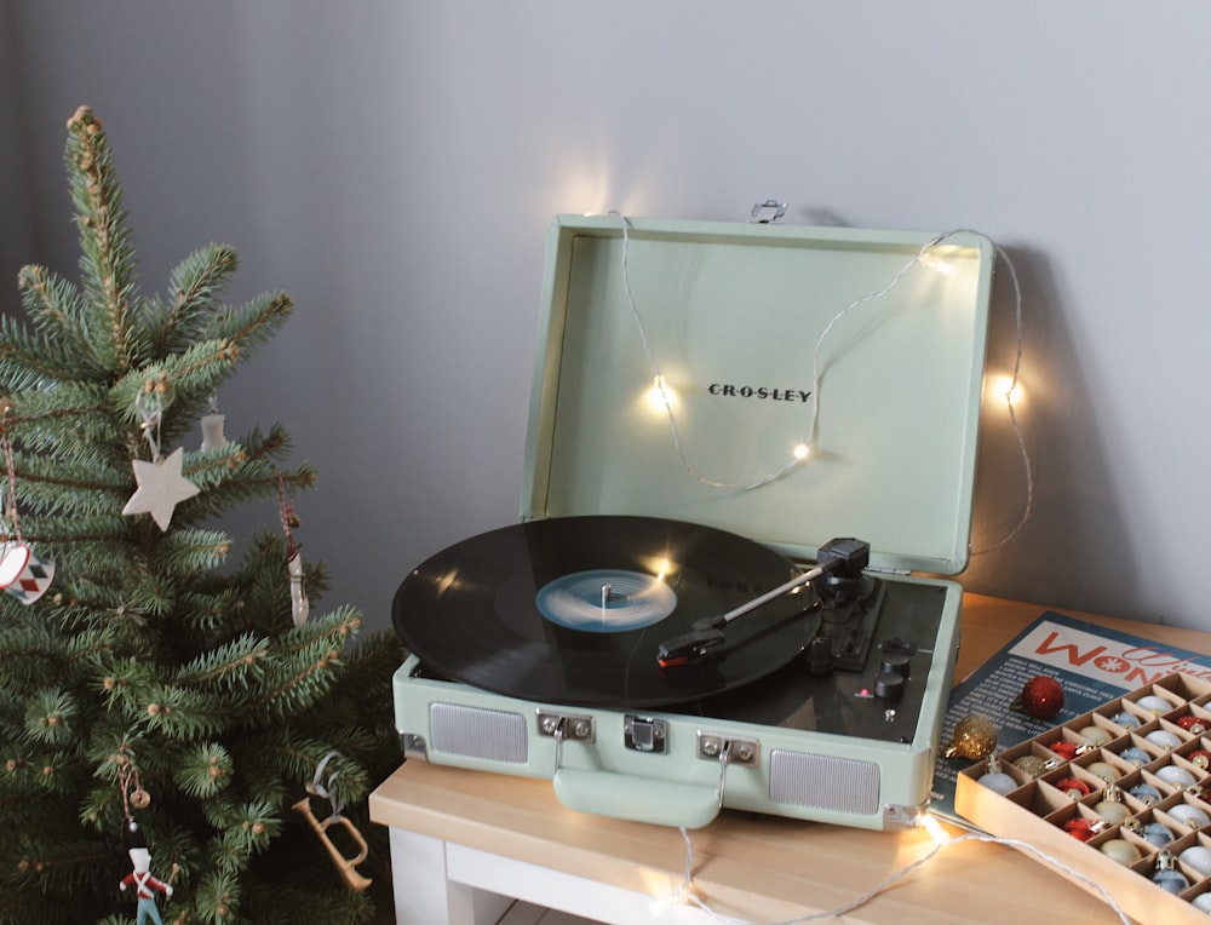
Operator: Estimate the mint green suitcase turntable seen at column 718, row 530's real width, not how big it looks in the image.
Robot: About 1.2 feet
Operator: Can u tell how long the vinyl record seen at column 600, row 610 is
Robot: About 1.0 feet
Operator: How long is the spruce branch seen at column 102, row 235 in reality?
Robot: About 0.6 feet
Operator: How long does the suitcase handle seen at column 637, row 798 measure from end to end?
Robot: About 0.3 feet
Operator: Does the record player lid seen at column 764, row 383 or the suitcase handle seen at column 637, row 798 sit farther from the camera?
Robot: The record player lid
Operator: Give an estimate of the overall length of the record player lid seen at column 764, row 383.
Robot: About 1.1 feet
